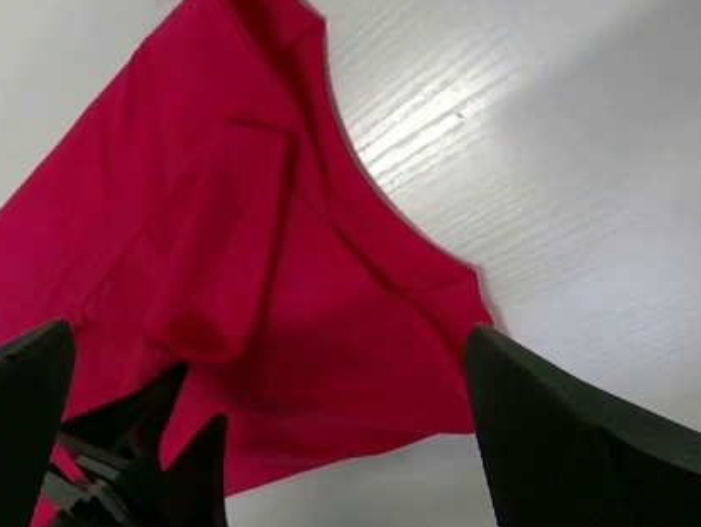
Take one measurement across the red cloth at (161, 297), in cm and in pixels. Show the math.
Real size ≈ 26.1 cm
Endpoints: (28, 178), (341, 458)
Size in the image = √((341 − 28)² + (458 − 178)²) = 420 px
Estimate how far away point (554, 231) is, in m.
0.286
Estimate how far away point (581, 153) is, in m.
0.271
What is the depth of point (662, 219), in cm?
26.4
